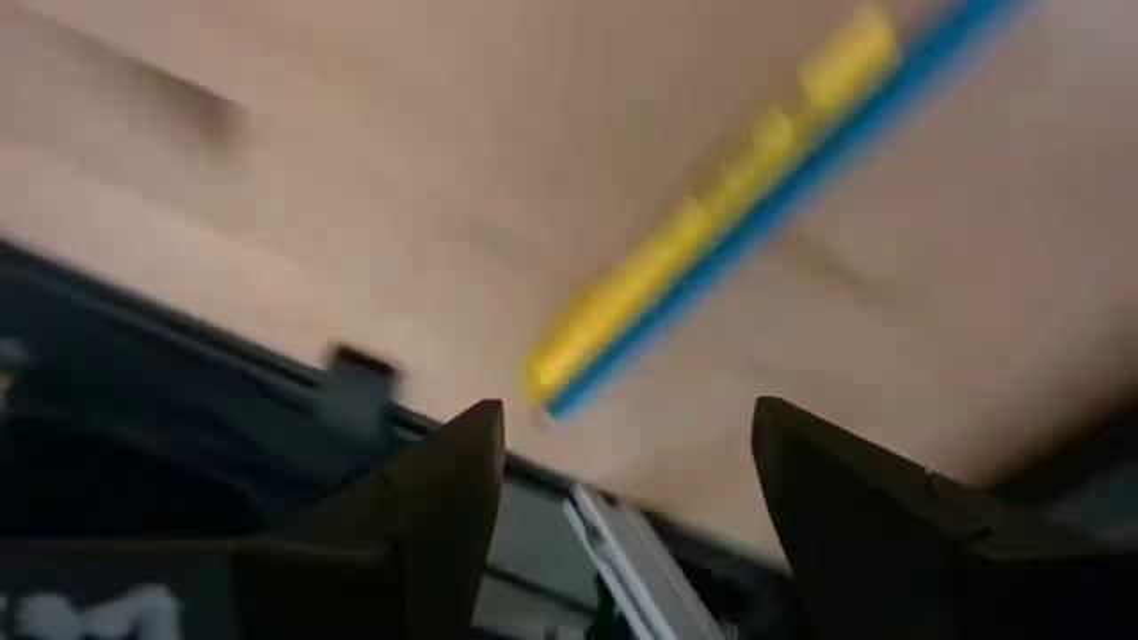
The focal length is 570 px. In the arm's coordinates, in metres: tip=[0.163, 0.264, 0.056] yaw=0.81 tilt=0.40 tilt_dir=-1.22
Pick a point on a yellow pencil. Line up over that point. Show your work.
Yellow pencil: at (713, 226)
Where the gripper would land: (656, 233)
Error right in the image: about 0.016 m
Error up in the image: about 0.004 m
Image right, in the arm's axes = (cos(yaw), sin(yaw)) = (cos(0.81), sin(0.81)) = (0.689, 0.724)
Image up, in the arm's axes = (-sin(yaw), cos(yaw)) = (-0.724, 0.689)
Move = error right * image right + error up * image up = 0.016 * (0.689, 0.724) + 0.004 * (-0.724, 0.689) = (0.008, 0.014) m
New position = tip + move = (0.163, 0.264) + (0.008, 0.014) = (0.171, 0.278) m
Length of the move = sqrt(0.008^2 + 0.014^2) = 0.016 m
Lined up before moving (within 0.02 m)? 0.016 < 0.02, so yes
